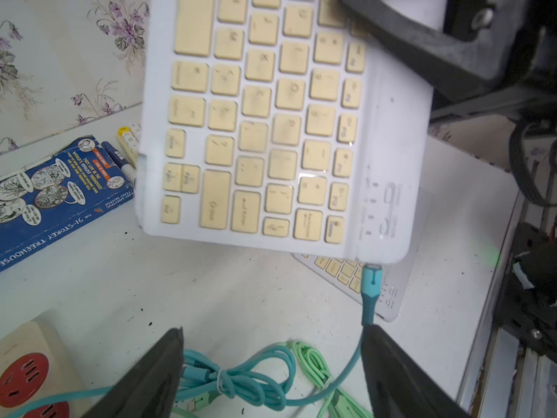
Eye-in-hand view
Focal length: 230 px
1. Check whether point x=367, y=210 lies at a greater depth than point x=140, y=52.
no
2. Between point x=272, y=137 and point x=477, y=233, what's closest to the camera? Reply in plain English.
Point x=272, y=137 is in front.
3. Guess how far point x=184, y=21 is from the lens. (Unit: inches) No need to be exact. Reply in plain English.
Roughly 5 inches.
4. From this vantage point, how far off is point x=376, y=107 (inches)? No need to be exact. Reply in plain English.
The camera is 5 inches from point x=376, y=107.
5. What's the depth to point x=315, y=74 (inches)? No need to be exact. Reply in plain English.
It's 5 inches away.
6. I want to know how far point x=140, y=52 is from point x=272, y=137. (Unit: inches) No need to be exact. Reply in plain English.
I get 23 inches.
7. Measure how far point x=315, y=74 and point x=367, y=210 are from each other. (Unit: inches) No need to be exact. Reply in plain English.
It comes to 3 inches.
